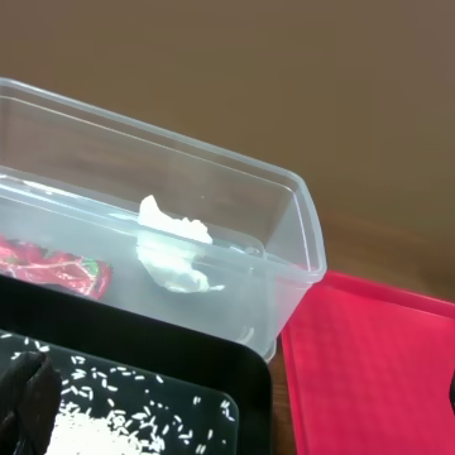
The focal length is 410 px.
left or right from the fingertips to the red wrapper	left
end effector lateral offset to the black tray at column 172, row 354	left 0.058 m
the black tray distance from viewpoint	0.284 m
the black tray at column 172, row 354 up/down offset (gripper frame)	down 0.131 m
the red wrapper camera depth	0.316 m
